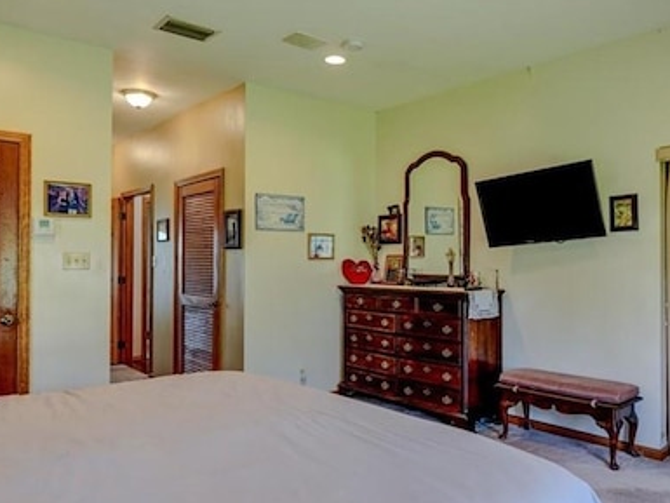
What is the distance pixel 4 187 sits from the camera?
364cm

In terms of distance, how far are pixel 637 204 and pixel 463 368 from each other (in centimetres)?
164

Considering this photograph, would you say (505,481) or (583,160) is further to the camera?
(583,160)

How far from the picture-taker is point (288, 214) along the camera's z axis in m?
4.85

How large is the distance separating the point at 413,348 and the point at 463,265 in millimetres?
839

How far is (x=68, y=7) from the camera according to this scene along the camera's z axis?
11.1ft

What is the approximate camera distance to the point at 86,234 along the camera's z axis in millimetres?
3891

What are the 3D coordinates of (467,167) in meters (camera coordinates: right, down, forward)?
(1.13, -0.71, 4.55)

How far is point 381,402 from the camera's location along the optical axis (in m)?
4.82

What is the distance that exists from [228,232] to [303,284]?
782 mm

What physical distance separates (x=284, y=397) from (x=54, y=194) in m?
2.49

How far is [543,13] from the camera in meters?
3.16

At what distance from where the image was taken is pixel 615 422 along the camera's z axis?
3152 millimetres

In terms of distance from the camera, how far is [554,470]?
1.41 m

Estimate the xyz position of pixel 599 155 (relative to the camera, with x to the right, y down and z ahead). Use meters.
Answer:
(1.85, -0.67, 3.65)

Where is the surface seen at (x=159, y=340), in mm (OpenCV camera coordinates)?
(-1840, 948, 6117)

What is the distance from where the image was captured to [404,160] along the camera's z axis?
203 inches

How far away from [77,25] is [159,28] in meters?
0.49

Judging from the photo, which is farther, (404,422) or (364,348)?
(364,348)

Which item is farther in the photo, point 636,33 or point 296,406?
point 636,33

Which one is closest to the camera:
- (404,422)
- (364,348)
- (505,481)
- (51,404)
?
(505,481)

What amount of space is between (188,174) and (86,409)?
151 inches

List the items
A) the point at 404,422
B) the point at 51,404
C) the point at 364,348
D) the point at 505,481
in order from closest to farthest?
the point at 505,481
the point at 404,422
the point at 51,404
the point at 364,348
